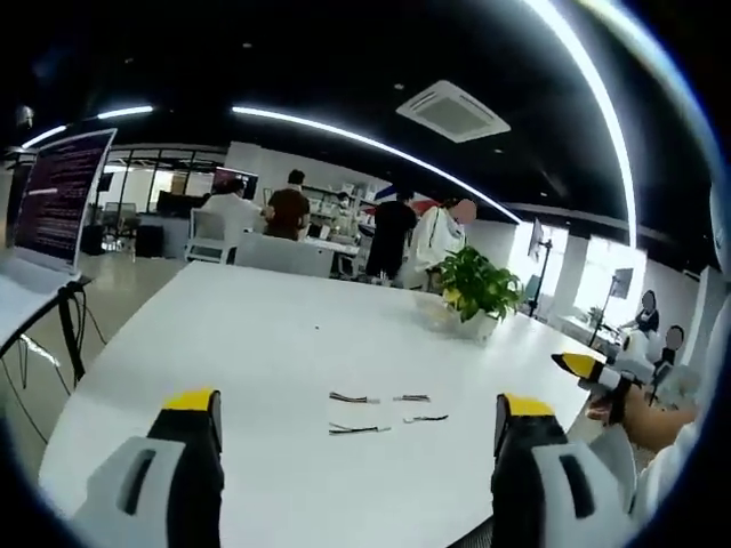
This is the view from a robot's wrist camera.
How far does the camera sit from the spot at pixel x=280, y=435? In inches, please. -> 11 inches
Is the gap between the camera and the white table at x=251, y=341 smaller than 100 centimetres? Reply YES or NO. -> YES
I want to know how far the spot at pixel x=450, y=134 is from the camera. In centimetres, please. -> 252 centimetres
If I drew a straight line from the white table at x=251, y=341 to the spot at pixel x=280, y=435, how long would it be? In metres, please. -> 0.27 metres
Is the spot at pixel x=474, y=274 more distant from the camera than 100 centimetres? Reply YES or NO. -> NO
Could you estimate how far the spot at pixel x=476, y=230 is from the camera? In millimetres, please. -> 6472 millimetres
